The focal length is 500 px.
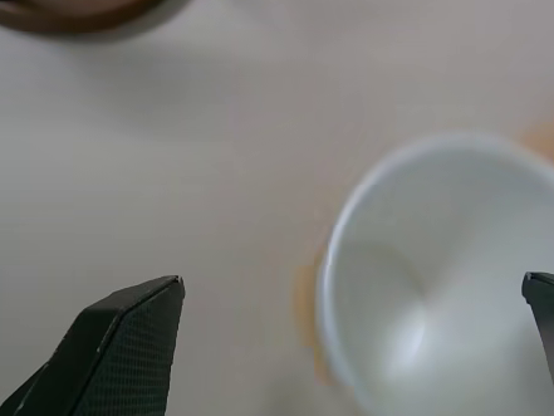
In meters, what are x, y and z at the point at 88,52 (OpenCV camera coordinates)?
(-0.068, -0.056, 0.188)

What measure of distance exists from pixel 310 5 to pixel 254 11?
0.025 metres

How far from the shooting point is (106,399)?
2.59 inches

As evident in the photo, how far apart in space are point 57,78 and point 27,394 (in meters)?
0.147

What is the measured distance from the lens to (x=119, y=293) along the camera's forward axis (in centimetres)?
8.8

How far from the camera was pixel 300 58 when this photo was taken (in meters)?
0.208

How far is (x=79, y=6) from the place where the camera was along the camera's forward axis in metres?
0.188

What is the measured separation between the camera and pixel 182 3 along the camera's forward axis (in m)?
0.202

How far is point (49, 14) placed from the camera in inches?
7.27

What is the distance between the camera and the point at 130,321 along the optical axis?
0.075 meters

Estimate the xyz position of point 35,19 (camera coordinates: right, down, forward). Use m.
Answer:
(-0.084, -0.066, 0.183)

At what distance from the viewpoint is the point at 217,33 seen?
0.664 ft

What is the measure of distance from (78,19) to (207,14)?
0.048 meters

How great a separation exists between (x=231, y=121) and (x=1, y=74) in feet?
0.262

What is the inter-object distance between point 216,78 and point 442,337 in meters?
0.128

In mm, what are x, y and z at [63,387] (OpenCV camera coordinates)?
(-27, 23, 62)

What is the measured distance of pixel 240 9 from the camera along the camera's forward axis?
20.7cm

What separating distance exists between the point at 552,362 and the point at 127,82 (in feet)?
0.541
